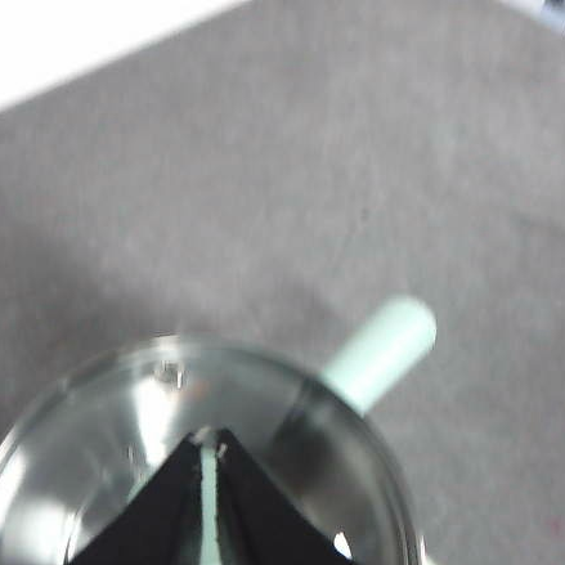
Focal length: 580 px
Determine whether the lid is within 20 cm of the end-effector fingertips.
(a) No (b) Yes
(b) Yes
